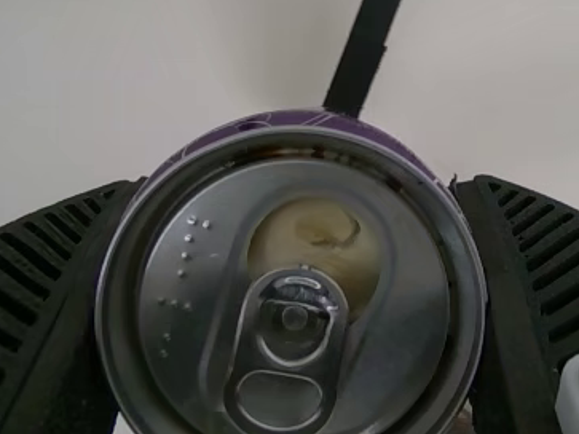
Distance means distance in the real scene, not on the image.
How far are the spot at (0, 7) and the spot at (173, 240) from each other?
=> 10 inches.
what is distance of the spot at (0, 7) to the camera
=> 12 inches.
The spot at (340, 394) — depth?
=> 4 inches.
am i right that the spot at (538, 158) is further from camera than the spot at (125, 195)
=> Yes.
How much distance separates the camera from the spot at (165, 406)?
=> 4 inches.
